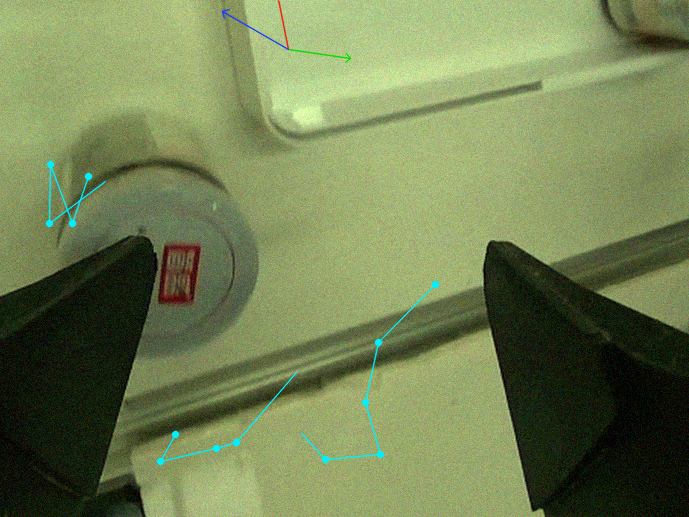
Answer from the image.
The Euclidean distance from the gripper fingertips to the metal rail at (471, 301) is 24.0 cm.
